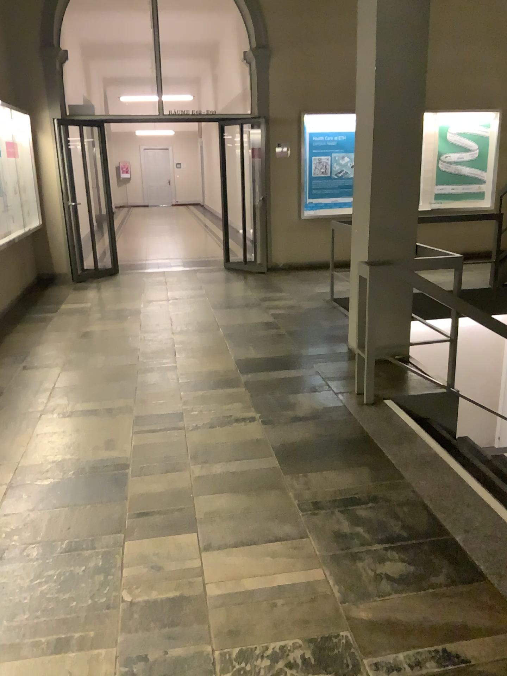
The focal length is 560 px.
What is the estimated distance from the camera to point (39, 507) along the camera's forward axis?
8.50ft

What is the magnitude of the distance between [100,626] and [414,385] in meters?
2.57

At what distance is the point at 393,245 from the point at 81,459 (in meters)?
2.59

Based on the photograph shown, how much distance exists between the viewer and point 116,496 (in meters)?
2.66

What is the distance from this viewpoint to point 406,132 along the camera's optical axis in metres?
3.98

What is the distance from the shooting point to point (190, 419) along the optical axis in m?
3.44

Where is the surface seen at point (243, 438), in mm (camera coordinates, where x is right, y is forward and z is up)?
(-54, 3201, -613)

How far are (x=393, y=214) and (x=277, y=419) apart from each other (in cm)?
178

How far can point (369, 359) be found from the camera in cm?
395

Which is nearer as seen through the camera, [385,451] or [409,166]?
[385,451]

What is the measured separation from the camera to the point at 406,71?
3.88 meters

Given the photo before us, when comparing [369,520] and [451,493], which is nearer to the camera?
[369,520]

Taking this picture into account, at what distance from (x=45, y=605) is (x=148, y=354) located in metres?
2.76

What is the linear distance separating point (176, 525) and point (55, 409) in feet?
5.17

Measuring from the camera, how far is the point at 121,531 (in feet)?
7.90

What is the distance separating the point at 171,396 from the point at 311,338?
1600 millimetres

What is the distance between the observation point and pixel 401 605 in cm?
196

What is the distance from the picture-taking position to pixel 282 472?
284 cm

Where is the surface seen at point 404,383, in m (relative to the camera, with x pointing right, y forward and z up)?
(1.07, 3.96, -0.37)

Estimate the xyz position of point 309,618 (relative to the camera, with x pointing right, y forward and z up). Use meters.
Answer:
(0.19, 1.92, -0.98)

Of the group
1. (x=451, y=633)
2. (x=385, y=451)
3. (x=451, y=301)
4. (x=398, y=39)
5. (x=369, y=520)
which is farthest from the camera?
(x=398, y=39)

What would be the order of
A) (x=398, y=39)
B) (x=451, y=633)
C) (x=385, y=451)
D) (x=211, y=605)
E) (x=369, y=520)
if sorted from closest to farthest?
(x=451, y=633)
(x=211, y=605)
(x=369, y=520)
(x=385, y=451)
(x=398, y=39)

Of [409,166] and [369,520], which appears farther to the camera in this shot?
[409,166]
